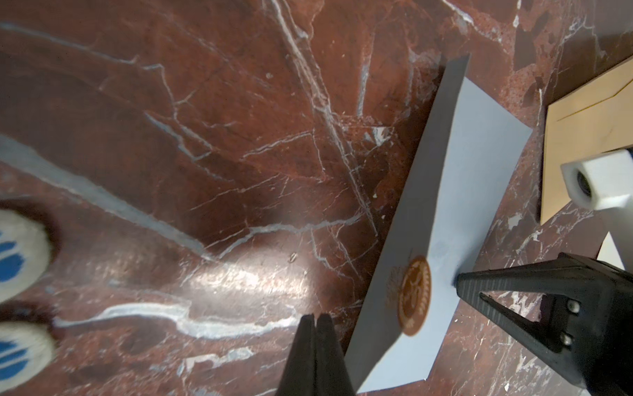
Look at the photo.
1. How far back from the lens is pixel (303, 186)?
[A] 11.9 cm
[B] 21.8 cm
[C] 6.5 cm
A
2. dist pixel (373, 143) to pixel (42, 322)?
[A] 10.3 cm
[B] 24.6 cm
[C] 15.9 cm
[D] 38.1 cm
C
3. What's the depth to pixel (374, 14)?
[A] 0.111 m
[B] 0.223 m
A
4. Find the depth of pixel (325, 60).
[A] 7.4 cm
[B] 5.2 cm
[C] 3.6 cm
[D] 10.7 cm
D
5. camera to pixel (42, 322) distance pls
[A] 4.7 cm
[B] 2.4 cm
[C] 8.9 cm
C
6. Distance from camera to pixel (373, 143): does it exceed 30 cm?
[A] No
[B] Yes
A
